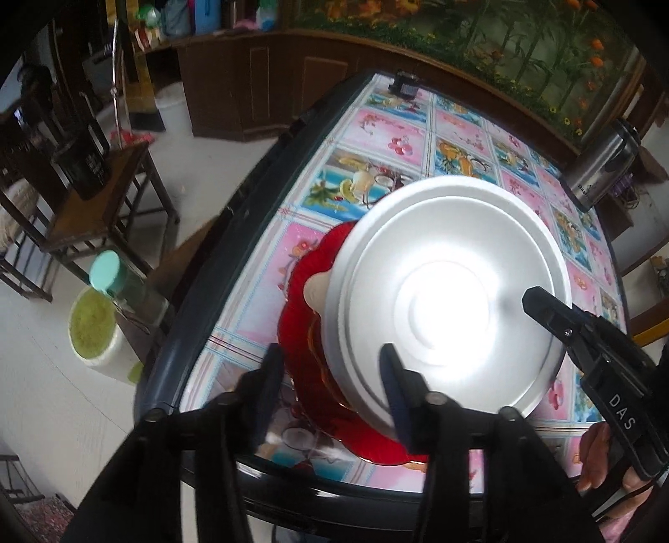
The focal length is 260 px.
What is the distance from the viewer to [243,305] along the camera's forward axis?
0.215 meters

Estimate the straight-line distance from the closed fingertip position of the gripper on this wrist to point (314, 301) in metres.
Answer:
0.031

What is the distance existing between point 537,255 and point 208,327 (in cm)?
25.7

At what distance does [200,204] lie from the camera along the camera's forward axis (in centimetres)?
113.8

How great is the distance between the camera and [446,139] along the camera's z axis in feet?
1.271

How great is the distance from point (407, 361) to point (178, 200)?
139.3 centimetres

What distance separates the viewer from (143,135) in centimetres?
134.3

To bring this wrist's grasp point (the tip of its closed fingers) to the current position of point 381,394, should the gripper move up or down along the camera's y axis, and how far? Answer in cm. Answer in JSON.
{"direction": "down", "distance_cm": 2.1}

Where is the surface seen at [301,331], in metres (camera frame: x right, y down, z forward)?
(-0.020, 0.032, 0.168)

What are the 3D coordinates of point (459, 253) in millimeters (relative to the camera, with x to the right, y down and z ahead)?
(82, -19, 150)

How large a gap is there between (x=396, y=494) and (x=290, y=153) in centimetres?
39.7

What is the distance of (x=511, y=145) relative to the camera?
17.80 inches

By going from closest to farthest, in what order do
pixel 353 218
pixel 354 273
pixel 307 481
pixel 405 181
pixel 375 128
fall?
1. pixel 354 273
2. pixel 307 481
3. pixel 353 218
4. pixel 405 181
5. pixel 375 128

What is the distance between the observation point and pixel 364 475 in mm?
164

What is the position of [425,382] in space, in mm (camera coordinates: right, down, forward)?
(35, 37, 86)

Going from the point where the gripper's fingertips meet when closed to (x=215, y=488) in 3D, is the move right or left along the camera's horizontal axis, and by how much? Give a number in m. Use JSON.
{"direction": "left", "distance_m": 0.026}

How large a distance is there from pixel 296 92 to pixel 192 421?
154.7 cm

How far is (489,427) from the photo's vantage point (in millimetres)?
63

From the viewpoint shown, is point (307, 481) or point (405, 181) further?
point (405, 181)

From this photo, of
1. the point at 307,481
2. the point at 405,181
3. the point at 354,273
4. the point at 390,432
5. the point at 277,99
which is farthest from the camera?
the point at 277,99

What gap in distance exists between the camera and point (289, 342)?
0.537 feet

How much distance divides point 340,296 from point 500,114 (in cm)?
142.2

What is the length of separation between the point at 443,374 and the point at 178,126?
1962 mm

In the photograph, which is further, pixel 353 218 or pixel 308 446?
pixel 353 218

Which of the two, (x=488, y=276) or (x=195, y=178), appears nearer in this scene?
(x=488, y=276)

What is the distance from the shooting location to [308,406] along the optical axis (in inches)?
5.86

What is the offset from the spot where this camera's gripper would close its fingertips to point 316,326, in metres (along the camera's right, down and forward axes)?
(-0.010, -0.005, 0.041)
